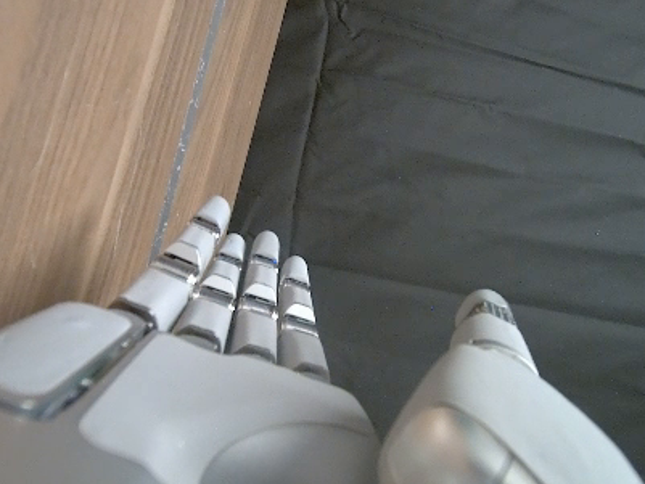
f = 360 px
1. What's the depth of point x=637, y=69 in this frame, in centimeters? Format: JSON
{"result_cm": 66.5}
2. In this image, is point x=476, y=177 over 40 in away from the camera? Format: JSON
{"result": false}
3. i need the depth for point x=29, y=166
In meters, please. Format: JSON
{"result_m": 0.146}
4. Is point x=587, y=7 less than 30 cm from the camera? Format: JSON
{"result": false}
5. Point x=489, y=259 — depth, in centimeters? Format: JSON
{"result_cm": 61.8}
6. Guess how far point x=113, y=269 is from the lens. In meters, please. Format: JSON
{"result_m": 0.233}
